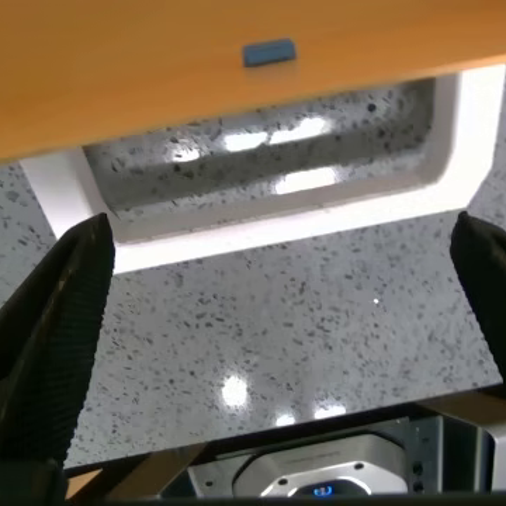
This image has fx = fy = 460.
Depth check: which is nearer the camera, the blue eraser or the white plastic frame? blue eraser
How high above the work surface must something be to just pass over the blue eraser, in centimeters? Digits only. 3.5
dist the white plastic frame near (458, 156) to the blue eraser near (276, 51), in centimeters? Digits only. 6.9
